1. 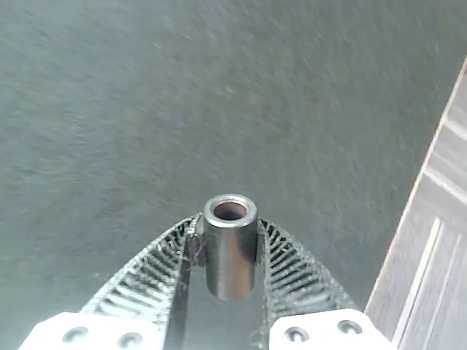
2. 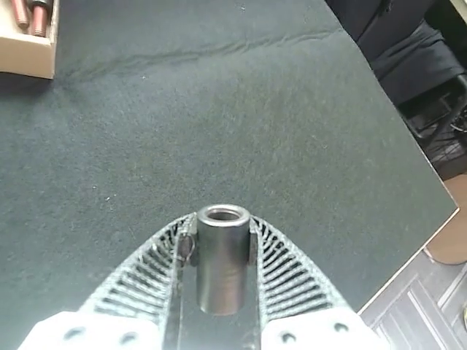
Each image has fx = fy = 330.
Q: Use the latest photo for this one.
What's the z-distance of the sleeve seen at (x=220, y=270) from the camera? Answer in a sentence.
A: That's 0.124m.
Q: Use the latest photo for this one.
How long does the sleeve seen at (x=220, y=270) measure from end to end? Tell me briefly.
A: Looks like 0.043m.
